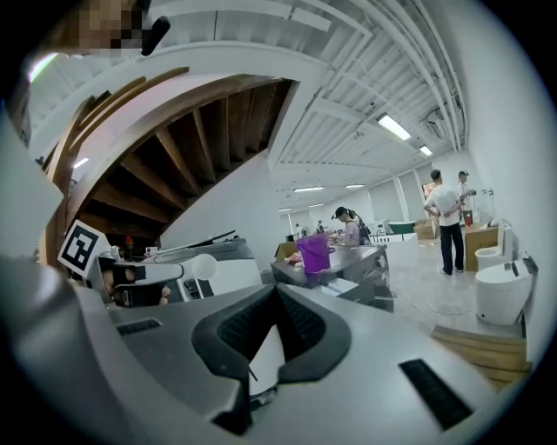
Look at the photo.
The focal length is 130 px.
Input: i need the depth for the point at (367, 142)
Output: 95.4 in.
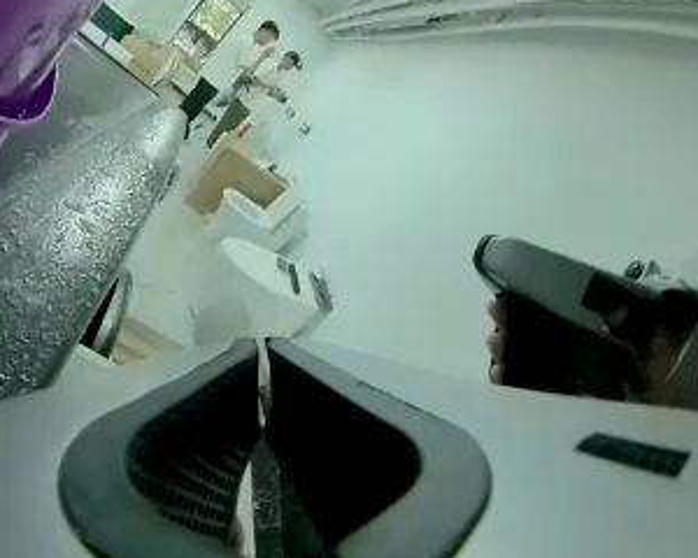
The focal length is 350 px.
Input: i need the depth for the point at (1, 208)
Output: 4.5 in.
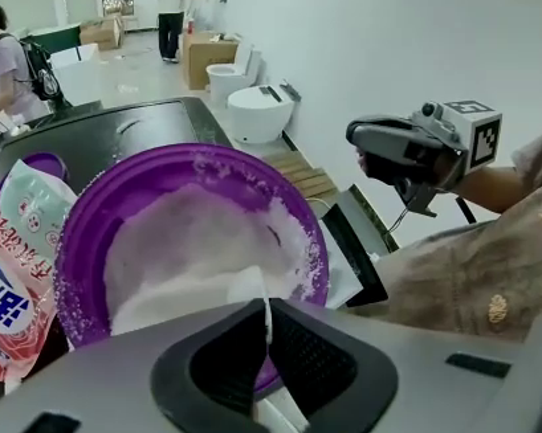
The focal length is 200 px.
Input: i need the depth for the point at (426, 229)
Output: 42.0 in.
